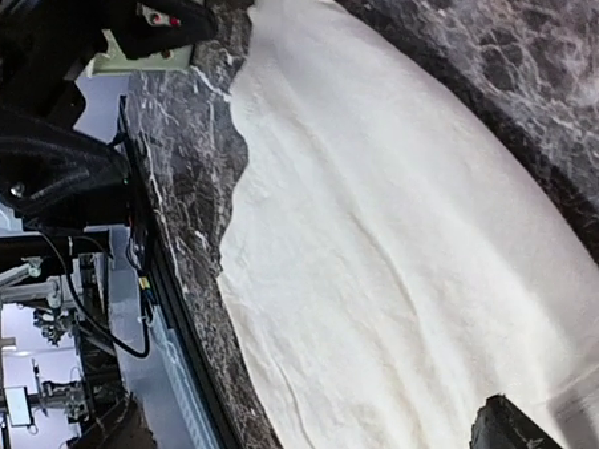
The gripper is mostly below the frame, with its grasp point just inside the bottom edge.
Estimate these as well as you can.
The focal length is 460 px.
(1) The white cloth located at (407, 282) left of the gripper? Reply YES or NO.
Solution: NO
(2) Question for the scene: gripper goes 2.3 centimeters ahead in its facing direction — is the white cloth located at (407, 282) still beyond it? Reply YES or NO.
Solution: YES
